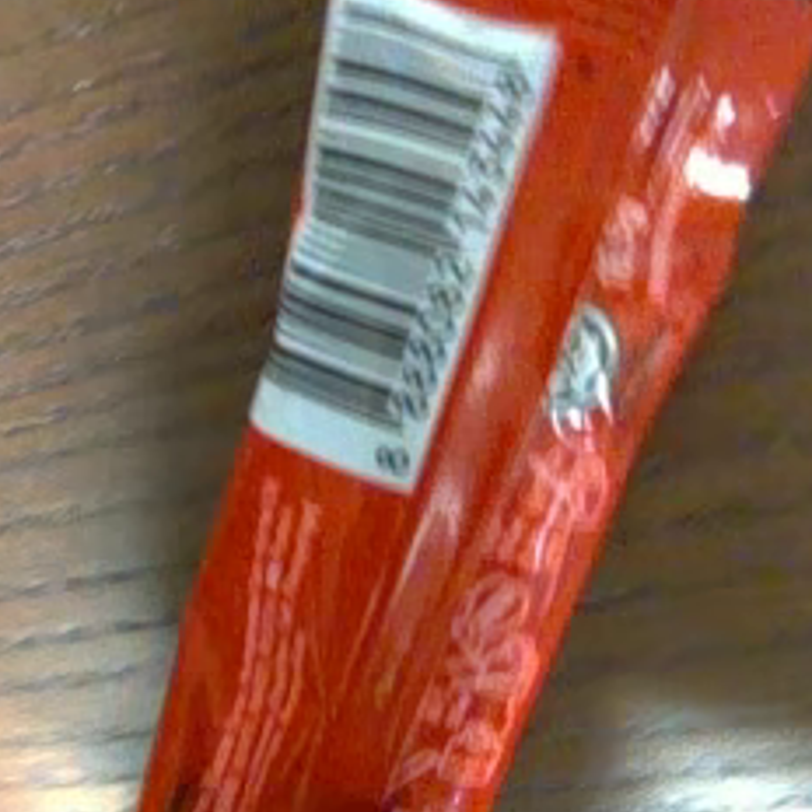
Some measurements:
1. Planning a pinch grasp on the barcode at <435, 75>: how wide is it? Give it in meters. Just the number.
0.015
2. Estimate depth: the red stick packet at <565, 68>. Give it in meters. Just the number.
0.077
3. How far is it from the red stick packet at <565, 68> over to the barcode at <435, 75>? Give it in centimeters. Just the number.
0.9
